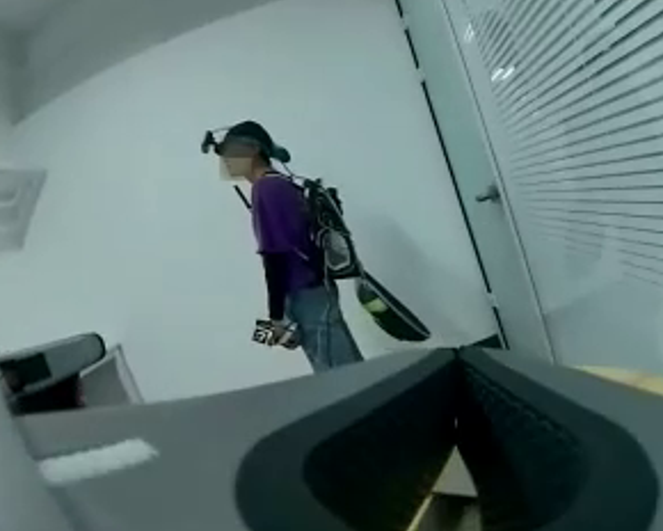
measured depth of point column 291, row 181: 1.33 metres
estimated 3D distance, point column 227, row 342 to point column 291, row 181: 1.33 metres
shallower of point column 154, row 248 and point column 506, row 227: point column 506, row 227
camera-to-point column 520, row 316 distance: 1.33 metres
point column 520, row 316 to point column 506, row 227 dist: 0.48 metres
point column 277, row 12 depth: 1.77 metres
